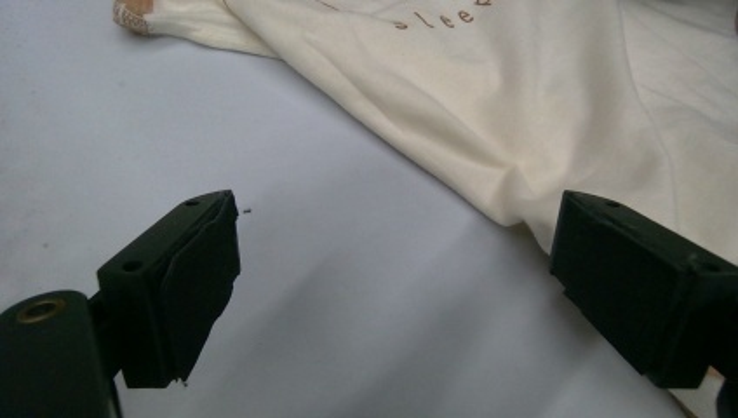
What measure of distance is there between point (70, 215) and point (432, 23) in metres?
0.16

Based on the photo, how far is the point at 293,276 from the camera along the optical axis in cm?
12.1

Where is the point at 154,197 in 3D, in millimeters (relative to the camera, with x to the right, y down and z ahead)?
(-75, -4, 131)

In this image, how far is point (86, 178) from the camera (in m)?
0.13

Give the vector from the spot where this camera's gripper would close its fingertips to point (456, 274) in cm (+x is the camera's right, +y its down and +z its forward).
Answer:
(1.9, 1.9, 1.3)

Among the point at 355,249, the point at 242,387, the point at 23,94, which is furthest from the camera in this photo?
the point at 23,94

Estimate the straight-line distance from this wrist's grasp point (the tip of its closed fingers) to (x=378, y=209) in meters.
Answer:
0.02

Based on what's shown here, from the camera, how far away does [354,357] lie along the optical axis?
11.1 cm

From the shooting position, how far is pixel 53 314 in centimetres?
6.1

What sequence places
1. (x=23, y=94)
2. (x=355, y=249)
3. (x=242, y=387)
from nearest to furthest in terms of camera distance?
1. (x=242, y=387)
2. (x=355, y=249)
3. (x=23, y=94)

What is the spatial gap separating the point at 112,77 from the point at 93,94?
0.01 m

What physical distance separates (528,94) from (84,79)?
0.18 meters

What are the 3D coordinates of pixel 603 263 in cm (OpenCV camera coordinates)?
(4.9, 1.1, 7.9)

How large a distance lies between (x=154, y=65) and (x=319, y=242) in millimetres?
108

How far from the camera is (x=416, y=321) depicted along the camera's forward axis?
117 mm

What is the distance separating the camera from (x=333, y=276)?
122 millimetres

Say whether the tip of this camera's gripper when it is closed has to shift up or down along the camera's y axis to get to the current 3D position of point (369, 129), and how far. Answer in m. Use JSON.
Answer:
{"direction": "up", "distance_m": 0.032}

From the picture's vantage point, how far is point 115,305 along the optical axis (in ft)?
0.21

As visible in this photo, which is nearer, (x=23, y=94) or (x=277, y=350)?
(x=277, y=350)

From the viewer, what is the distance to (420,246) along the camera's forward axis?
0.13 m

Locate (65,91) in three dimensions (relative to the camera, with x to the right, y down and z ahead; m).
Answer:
(-0.121, -0.047, 0.149)

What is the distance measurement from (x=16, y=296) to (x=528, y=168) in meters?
0.17

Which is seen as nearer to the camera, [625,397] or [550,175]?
[625,397]

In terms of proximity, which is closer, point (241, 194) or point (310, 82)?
point (241, 194)

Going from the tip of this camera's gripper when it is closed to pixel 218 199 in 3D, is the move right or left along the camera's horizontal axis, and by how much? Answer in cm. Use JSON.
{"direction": "left", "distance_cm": 4.6}

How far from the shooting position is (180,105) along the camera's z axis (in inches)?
5.87

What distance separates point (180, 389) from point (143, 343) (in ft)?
0.17
